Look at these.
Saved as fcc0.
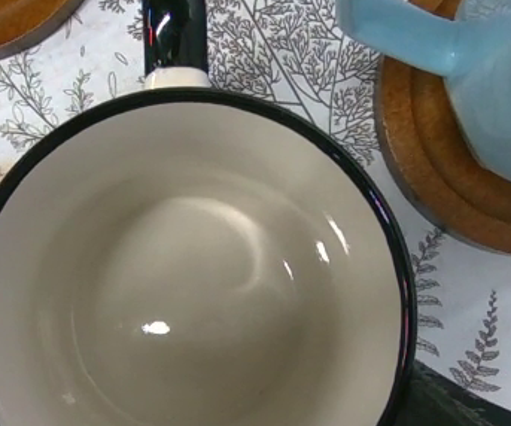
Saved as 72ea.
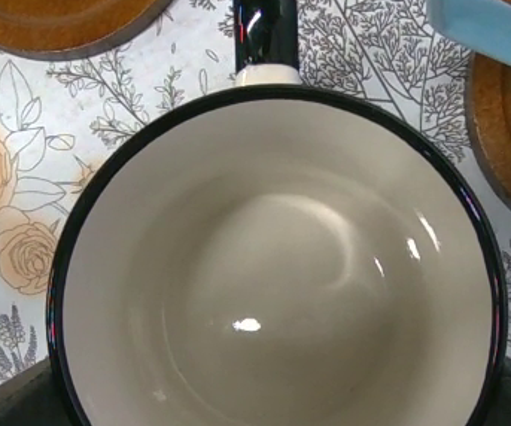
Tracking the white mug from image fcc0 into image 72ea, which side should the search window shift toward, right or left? right
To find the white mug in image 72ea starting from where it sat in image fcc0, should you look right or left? right
